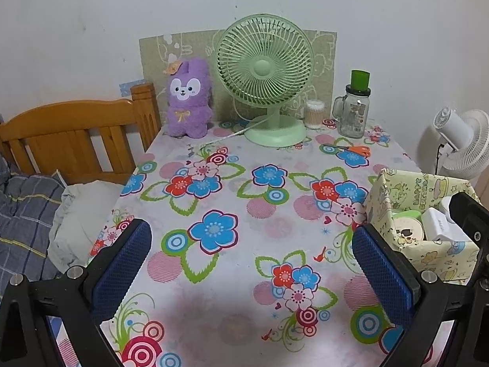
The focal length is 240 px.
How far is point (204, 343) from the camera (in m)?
0.223
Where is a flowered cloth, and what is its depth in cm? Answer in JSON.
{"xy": [251, 290], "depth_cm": 29.2}
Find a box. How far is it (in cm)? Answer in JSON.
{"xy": [397, 190], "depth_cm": 35.5}
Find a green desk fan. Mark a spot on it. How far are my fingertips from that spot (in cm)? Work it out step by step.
Where the fingertips would meet: pixel (249, 215), depth ≈ 13.1 cm
Green desk fan: pixel (264, 57), depth ≈ 46.5 cm
Ahead = object depth − fingertip depth = 46.5 − 13.1 = 33.4 cm
Right of the fingertips ≈ 2.8 cm
Down from the fingertips ≈ -22.7 cm
Total distance = √(ahead² + right² + down²) = √(33.4² + 2.8² + (-22.7)²) = 40.5 cm
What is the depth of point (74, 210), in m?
0.488
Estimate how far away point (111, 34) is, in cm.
60.0
